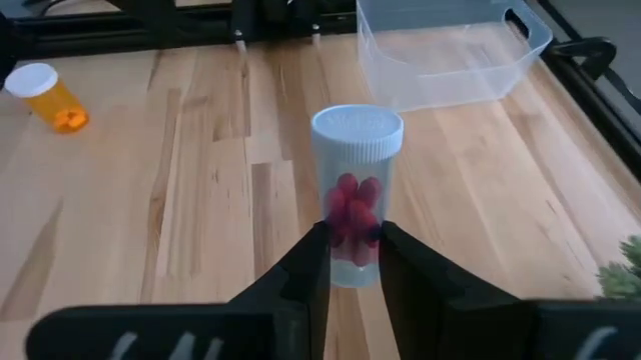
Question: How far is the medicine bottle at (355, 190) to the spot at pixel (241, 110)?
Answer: My estimate is 33 centimetres.

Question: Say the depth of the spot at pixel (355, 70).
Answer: It's roughly 43 centimetres from the lens.

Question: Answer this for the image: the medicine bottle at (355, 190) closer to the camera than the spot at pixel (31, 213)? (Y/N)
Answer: Y.

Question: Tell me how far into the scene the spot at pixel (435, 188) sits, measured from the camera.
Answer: It's roughly 33 centimetres from the lens.

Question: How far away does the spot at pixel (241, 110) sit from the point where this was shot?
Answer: About 39 centimetres.

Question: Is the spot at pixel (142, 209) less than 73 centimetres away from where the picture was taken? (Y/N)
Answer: Y.

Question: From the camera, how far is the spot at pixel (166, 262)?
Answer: Estimated at 29 centimetres.

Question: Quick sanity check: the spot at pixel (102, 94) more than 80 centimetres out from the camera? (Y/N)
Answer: N.

